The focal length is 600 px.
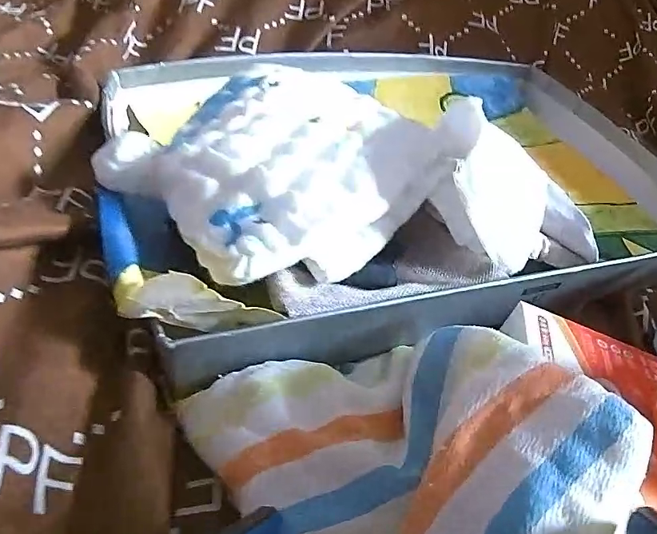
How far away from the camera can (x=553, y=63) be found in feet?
1.74

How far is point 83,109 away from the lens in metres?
0.32

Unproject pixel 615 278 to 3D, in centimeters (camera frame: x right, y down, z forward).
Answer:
(14.7, 0.3, 28.3)

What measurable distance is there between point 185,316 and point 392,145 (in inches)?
4.79

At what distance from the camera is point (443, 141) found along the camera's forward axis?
0.872 ft

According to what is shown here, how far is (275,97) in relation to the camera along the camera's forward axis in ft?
0.88

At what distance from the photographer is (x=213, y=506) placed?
182 mm

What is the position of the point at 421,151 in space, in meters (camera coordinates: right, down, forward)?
(0.040, -0.053, 0.267)

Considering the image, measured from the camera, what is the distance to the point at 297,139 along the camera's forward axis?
0.24 m

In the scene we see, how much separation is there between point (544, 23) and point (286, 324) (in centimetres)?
48.0

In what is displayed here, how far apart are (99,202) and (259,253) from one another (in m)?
0.08

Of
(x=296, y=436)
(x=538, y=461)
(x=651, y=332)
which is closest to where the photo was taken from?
(x=538, y=461)

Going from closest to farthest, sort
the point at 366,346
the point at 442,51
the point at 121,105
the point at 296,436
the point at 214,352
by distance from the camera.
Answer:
the point at 296,436 < the point at 214,352 < the point at 366,346 < the point at 121,105 < the point at 442,51

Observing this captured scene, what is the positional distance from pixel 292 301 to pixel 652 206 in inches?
11.81

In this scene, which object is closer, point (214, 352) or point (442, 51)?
point (214, 352)

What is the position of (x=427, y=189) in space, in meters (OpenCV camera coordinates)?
(0.041, -0.034, 0.254)

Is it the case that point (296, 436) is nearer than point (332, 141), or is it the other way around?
point (296, 436)

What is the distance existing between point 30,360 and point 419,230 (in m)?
0.17

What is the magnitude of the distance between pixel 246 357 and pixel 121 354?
50mm

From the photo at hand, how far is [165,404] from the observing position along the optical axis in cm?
21.0

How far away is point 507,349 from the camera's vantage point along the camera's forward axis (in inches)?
7.24

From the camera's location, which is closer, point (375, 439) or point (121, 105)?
point (375, 439)

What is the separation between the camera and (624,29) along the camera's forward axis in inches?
21.67
